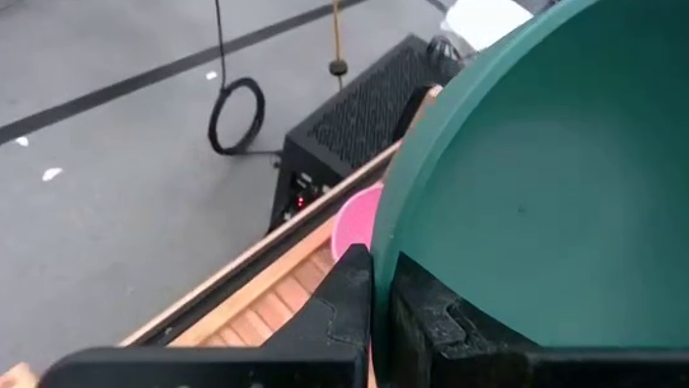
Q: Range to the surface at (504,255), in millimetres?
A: 136 mm
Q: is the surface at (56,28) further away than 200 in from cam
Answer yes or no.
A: No
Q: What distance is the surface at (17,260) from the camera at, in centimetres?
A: 116.5 cm
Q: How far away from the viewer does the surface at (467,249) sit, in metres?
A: 0.128 m
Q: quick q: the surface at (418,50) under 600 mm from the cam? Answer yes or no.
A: No
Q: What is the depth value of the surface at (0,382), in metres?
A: 0.194 m
